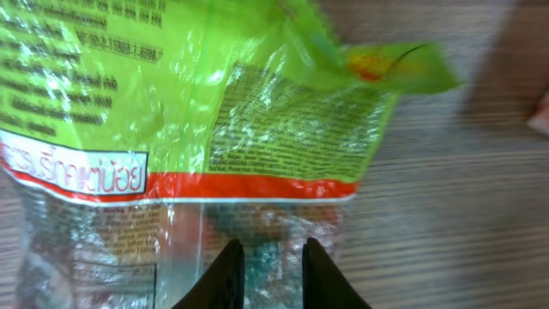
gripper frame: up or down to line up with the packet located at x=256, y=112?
up
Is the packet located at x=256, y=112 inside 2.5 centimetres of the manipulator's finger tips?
no
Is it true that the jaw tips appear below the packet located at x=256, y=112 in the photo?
yes
